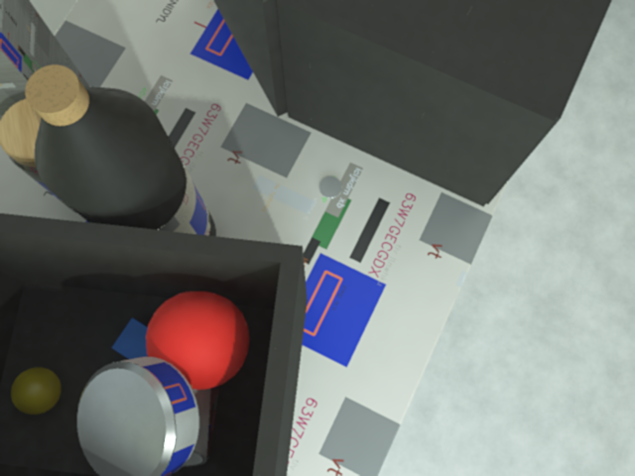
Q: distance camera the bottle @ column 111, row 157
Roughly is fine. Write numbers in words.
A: Three hundred ninety-two millimetres.
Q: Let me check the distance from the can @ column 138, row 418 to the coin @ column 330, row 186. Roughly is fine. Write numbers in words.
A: Three hundred thirty-one millimetres.
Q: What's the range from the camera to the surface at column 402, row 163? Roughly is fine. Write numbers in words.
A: Six hundred fifty-five millimetres.
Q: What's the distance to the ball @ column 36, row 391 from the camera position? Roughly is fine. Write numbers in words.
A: Five hundred sixty-six millimetres.
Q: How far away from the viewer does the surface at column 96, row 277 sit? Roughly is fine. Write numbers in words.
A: Five hundred fifty-seven millimetres.
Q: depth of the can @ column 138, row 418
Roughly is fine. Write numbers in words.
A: Four hundred fourteen millimetres.
